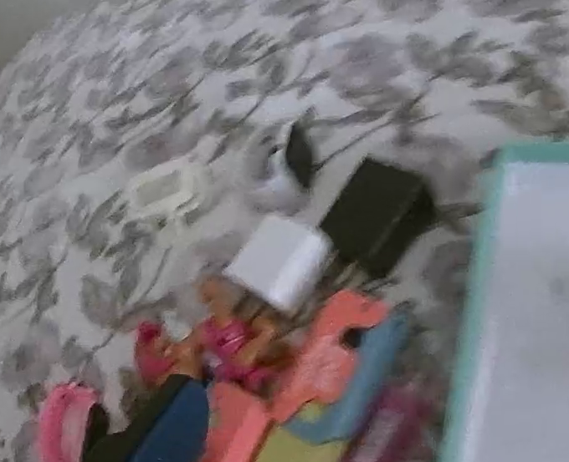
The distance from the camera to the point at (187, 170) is 33.0 cm.
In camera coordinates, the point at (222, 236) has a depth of 32.1 cm.
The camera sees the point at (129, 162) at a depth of 41.0 cm.
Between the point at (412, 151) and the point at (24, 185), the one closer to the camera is the point at (412, 151).
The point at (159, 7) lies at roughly 60.9 cm from the camera.
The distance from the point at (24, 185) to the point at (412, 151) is 39.5 cm.
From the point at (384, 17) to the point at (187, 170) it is 20.6 cm.
